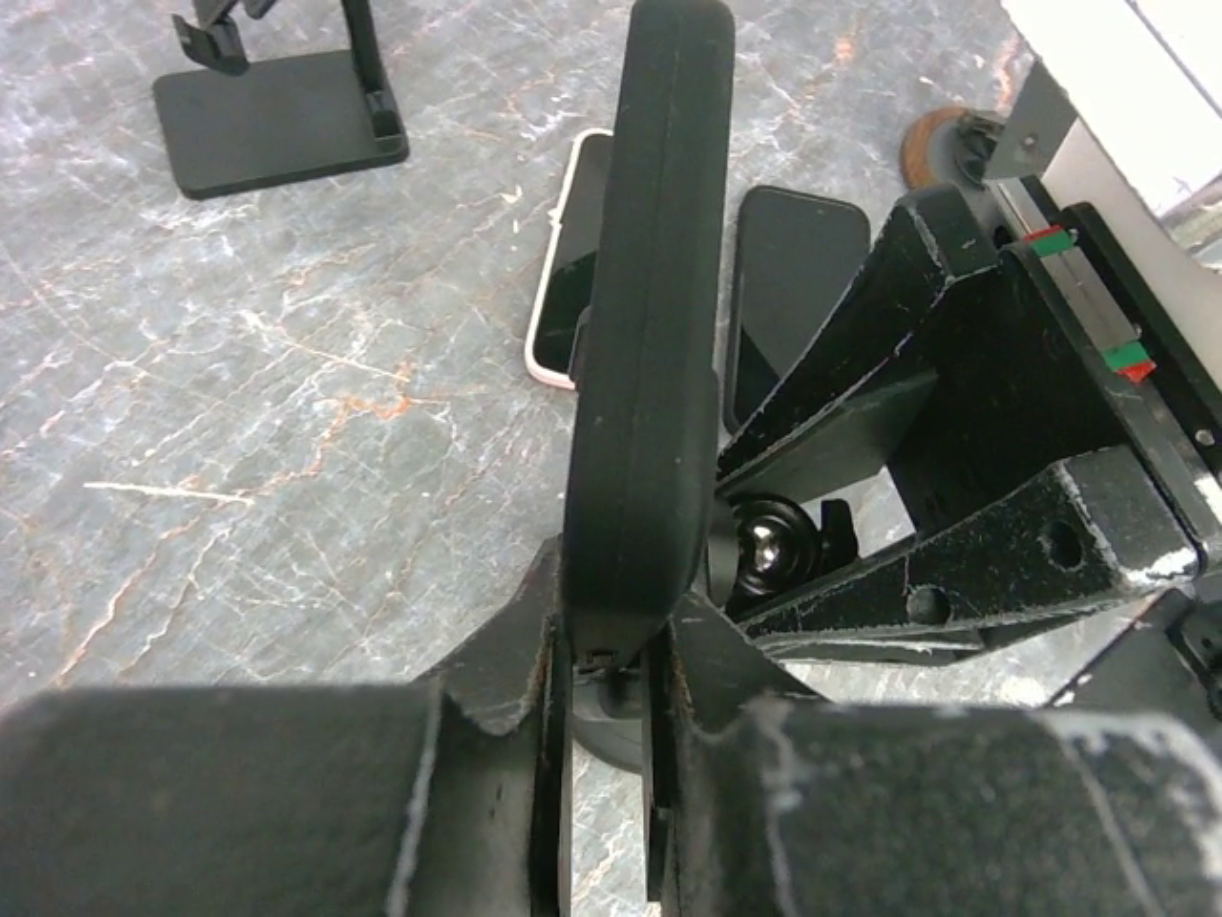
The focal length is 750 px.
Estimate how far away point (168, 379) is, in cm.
34.1
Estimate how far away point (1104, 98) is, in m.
0.08
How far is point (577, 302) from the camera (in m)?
0.38
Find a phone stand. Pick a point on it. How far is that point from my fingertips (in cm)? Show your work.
Where the fingertips would meet: at (613, 555), depth: about 14.9 cm
Phone stand: at (312, 115), depth: about 38.4 cm
Forward = object depth - fingertip depth = 38.4 - 14.9 = 23.5 cm
Right of the fingertips: about -15.9 cm
Down from the fingertips: about -19.7 cm
Total distance = sqrt(forward^2 + right^2 + down^2) = sqrt(23.5^2 + (-15.9)^2 + (-19.7)^2) = 34.5 cm
